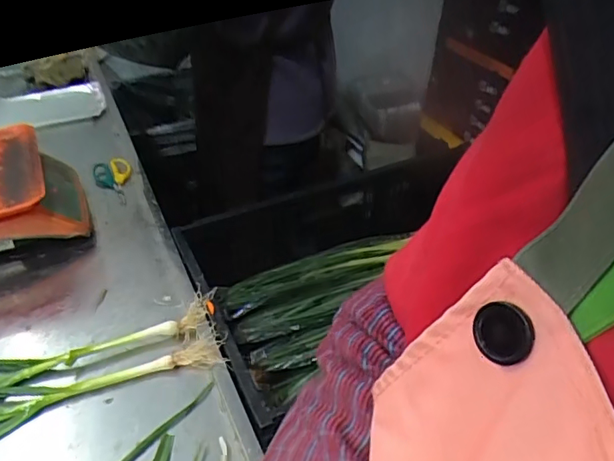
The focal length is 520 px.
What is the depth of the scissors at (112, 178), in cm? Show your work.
Edges: (121, 158), (121, 203)
Physical span across the view ≈ 9.0 cm
Span in pixels = 203 − 158 = 45 px
Distance from the camera = focal length × physical span ÷ span in pixels = 520 × 9.0 ÷ 45 = 104.0 cm
